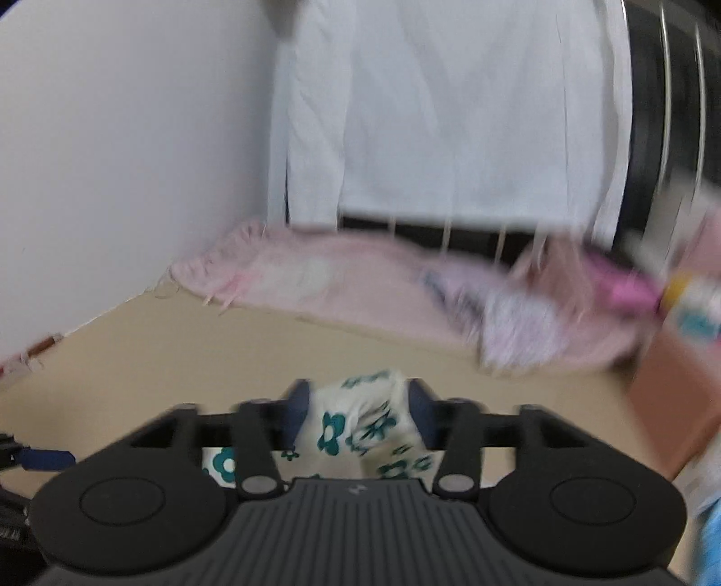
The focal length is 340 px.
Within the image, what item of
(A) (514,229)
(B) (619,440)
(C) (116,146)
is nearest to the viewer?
(B) (619,440)

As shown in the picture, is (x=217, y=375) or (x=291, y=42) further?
(x=291, y=42)

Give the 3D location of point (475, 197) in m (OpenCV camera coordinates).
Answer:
(0.248, -0.240, 0.678)

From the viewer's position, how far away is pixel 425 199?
72.3cm

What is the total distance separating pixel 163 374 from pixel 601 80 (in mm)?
970

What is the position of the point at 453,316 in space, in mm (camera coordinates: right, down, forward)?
(156, 15, 562)

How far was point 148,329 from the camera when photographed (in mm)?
440

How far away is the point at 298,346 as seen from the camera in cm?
45.8

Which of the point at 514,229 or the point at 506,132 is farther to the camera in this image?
the point at 514,229

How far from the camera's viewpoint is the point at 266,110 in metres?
0.771

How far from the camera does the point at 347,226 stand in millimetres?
815

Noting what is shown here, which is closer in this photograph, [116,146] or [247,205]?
[116,146]

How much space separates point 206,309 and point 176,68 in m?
0.489

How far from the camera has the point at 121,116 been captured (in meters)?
0.404

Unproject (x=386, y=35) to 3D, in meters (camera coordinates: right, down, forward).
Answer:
(0.057, -0.627, 0.591)

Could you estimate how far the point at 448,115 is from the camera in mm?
636

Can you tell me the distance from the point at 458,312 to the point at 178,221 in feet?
1.945

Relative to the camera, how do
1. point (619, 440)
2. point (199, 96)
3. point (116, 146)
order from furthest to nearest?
point (199, 96) → point (116, 146) → point (619, 440)

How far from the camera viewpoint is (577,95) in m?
0.498

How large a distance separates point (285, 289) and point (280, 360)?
20.0 centimetres

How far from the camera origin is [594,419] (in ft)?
1.155

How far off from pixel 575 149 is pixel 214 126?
2.582ft

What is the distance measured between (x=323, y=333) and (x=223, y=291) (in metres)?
0.220
